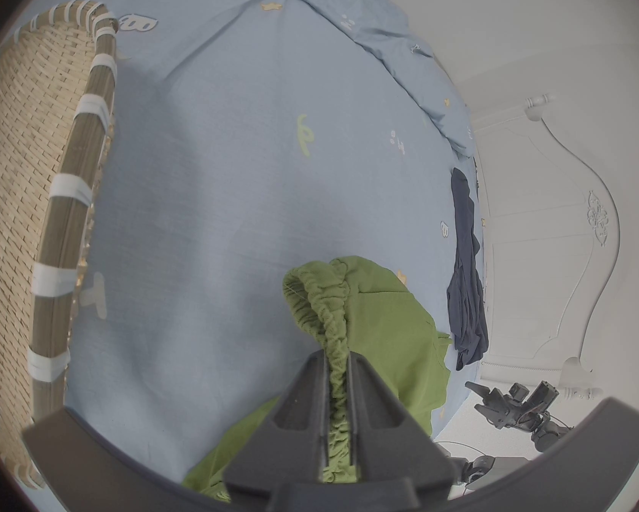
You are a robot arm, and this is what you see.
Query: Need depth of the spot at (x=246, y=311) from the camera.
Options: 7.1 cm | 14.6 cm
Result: 14.6 cm
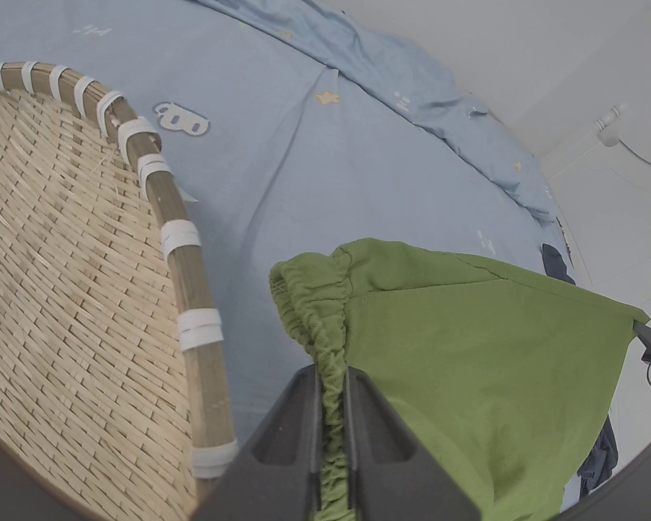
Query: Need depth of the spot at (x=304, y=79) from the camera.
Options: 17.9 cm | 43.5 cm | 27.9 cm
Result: 27.9 cm
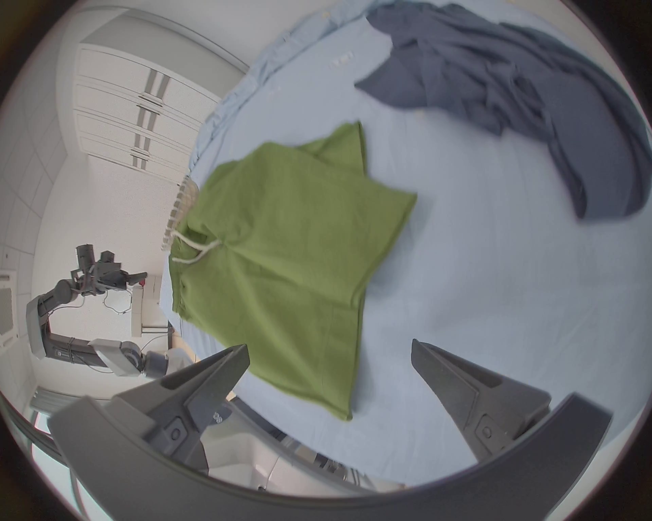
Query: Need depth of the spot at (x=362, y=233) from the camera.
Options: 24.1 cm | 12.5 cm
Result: 12.5 cm
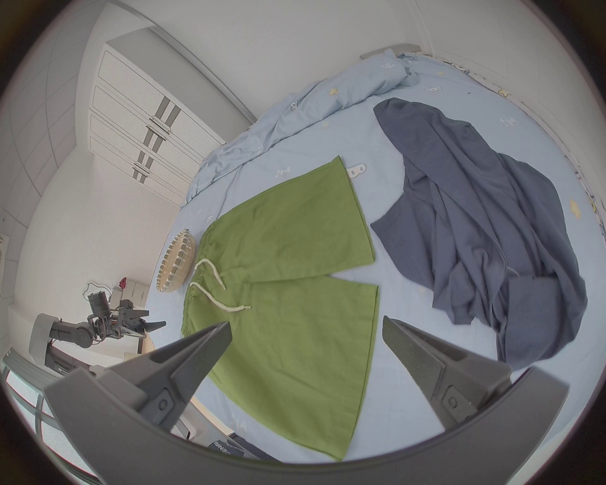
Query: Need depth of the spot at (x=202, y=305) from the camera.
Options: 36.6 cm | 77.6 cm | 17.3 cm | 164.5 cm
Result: 36.6 cm
